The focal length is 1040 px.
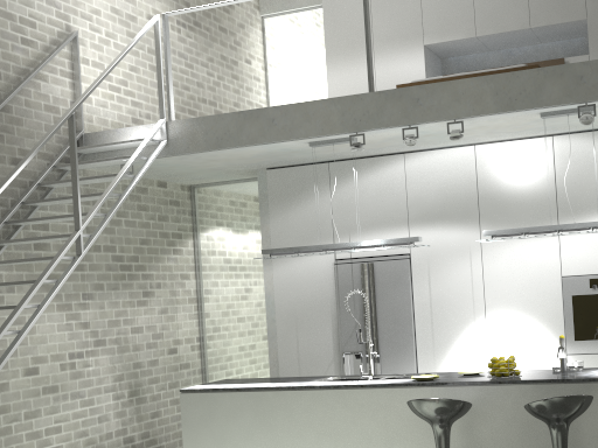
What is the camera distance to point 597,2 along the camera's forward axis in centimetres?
1139

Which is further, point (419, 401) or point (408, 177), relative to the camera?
point (408, 177)

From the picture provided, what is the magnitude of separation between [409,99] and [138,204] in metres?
3.31

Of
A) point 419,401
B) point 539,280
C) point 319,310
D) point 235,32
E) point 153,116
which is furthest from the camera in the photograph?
point 235,32

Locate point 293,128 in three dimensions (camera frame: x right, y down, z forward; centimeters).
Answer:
(-5, -79, 871)

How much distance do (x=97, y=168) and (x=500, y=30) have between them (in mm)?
4899

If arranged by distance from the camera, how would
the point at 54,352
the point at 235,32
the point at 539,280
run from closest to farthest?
the point at 54,352 → the point at 539,280 → the point at 235,32

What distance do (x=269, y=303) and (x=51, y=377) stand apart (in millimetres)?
2471

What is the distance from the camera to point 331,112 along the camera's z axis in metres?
8.59

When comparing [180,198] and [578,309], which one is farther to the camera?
[180,198]

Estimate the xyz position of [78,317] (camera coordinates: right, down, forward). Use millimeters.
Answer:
(-1977, 843, 9214)

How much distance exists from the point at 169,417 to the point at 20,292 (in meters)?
2.72

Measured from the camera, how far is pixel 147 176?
1049cm

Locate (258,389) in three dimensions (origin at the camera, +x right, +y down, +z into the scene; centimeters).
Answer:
(-32, 133, 829)

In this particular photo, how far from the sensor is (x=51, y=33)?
9.27 meters

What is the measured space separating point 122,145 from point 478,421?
388 centimetres

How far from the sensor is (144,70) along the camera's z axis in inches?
423

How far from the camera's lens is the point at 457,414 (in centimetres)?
716

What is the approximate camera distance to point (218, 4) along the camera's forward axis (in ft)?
29.6

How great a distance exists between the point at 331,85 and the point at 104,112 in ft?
11.2

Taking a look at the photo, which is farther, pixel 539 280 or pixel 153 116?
pixel 153 116

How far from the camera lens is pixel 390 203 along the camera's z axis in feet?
32.6

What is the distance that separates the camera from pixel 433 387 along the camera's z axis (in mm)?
7755
